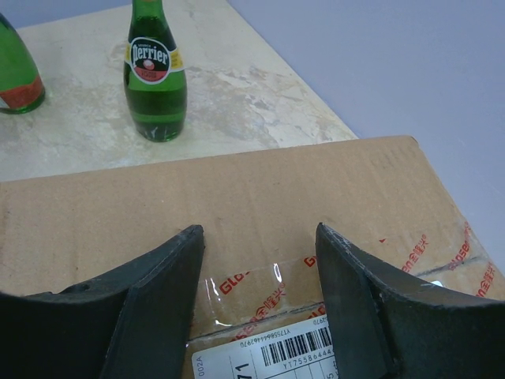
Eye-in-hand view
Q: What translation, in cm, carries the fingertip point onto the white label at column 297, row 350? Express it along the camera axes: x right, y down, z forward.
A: (1.7, 4.7, -2.1)
